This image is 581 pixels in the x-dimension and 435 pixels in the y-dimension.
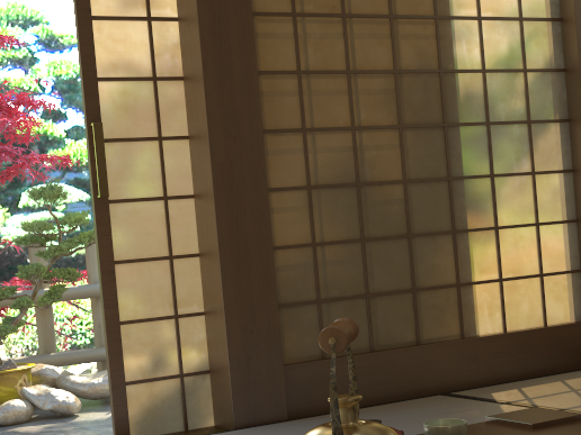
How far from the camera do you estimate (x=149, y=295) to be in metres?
4.10

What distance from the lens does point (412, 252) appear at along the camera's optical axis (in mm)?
4644

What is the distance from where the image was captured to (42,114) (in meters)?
10.2

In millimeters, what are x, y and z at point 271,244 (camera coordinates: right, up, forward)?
(-79, -113, 4174)

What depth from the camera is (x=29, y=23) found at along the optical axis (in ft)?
33.4

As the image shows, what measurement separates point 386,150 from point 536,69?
3.24ft

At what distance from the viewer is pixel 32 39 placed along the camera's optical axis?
10174 millimetres

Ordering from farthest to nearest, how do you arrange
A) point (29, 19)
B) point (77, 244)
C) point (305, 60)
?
point (29, 19) > point (77, 244) > point (305, 60)

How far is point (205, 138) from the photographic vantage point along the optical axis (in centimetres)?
408

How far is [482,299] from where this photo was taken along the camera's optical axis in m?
4.83

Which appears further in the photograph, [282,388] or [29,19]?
[29,19]

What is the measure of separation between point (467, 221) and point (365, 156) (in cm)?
64

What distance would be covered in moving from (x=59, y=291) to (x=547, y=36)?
3.04 metres

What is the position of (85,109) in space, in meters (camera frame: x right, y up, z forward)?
(-0.83, 0.44, 4.00)

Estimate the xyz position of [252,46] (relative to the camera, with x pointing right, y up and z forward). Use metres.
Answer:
(-0.16, 0.71, 4.19)

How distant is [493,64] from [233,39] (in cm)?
145

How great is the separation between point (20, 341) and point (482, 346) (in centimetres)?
636

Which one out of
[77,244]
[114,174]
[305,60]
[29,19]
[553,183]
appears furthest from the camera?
[29,19]

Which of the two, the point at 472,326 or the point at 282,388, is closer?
the point at 282,388

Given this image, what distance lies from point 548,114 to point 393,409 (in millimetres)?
1794

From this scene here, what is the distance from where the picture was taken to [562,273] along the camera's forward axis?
509 centimetres

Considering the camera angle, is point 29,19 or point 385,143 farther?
point 29,19

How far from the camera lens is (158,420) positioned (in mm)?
4076
